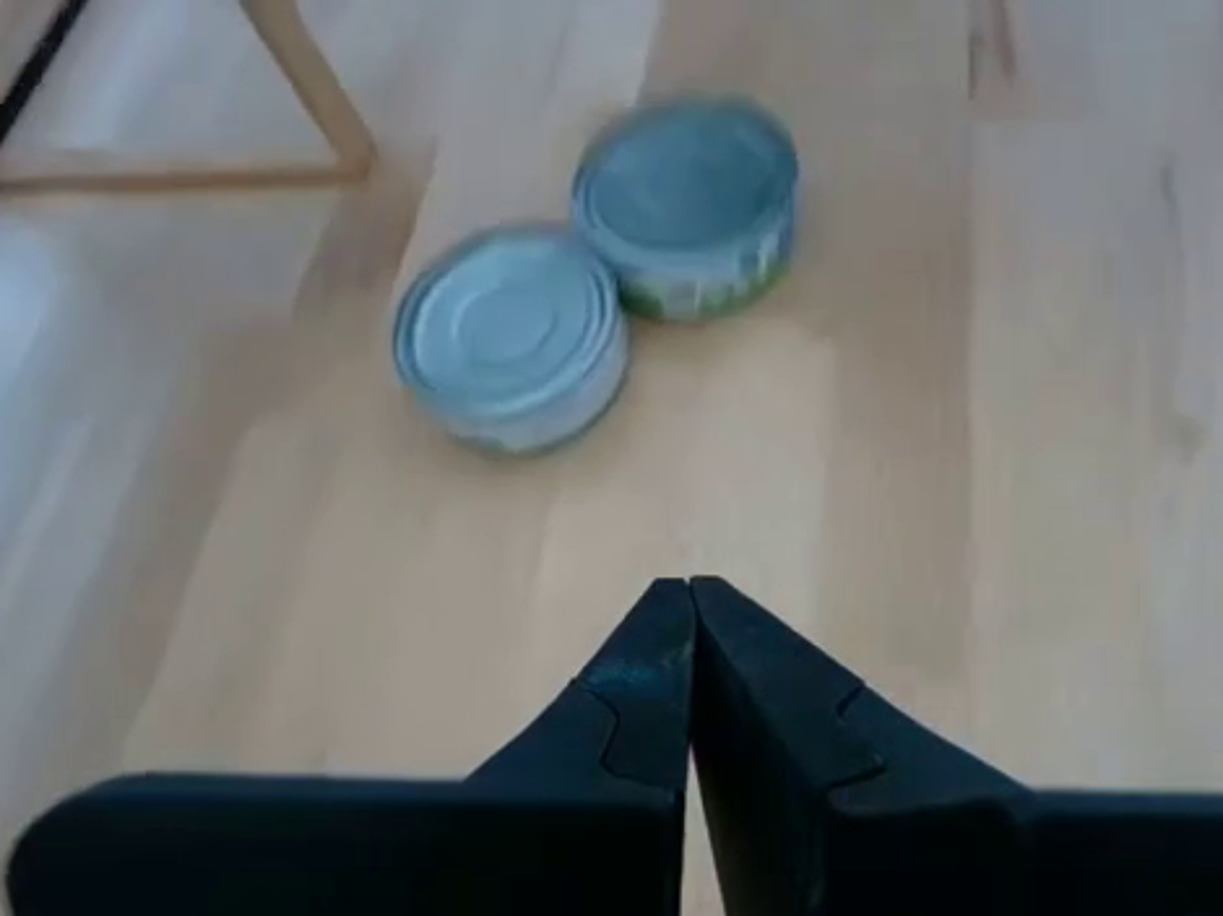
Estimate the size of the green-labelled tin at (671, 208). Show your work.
Physical size ≈ 8.2 cm
Edge pixels: (573, 208), (794, 208)
Size in pixels = 794 - 573 = 221 px
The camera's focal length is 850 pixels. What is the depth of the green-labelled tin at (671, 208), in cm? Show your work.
Depth = focal length · physical size / size in pixels = 850 · 8.2 / 221 = 31.5 cm
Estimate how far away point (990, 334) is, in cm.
29.5
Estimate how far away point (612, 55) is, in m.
0.402
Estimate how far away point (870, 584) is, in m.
0.267
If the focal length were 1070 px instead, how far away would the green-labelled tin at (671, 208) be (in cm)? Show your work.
Depth = focal length · physical size / size in pixels = 1070 · 8.2 / 221 = 39.7 cm
